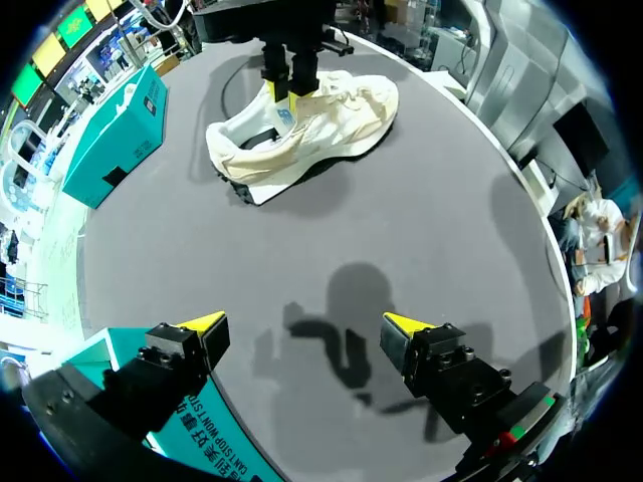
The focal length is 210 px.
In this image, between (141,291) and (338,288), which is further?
(141,291)

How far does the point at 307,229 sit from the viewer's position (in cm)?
26.7

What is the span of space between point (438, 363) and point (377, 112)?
0.306 m

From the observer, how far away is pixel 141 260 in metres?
0.284

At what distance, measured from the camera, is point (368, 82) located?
0.791 feet

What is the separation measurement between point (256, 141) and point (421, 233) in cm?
25.3

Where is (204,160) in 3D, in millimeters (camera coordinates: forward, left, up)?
(324, 194, 141)

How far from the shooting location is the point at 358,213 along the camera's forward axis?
0.873 feet

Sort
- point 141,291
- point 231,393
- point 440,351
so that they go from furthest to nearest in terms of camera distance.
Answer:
point 141,291 > point 231,393 > point 440,351

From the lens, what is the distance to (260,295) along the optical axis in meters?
0.249

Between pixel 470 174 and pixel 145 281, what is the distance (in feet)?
1.872

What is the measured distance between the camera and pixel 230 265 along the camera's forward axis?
26.4 cm

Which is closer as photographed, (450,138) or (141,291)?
(141,291)

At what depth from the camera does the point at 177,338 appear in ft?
0.207

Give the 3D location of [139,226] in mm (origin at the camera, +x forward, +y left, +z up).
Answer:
(305, 333, 25)

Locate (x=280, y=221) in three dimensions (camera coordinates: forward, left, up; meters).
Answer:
(0.274, 0.043, 0.023)

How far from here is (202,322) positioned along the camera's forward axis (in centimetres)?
9.0

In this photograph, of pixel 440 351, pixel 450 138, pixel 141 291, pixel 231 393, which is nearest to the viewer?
pixel 440 351

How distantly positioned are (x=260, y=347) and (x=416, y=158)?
0.343 m

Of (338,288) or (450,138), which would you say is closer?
(338,288)

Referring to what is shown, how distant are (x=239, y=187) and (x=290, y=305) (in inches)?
6.98

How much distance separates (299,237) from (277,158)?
10.1 centimetres

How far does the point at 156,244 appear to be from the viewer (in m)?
0.288
